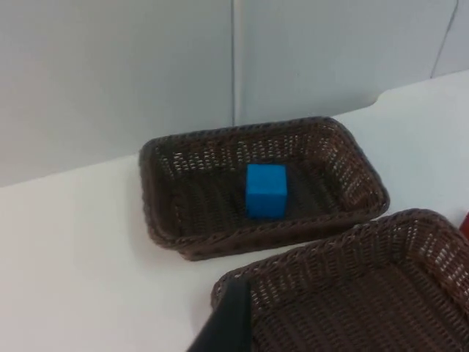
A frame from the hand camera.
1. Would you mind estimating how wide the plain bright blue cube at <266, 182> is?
4.9 cm.
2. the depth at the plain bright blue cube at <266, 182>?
55.8 cm.
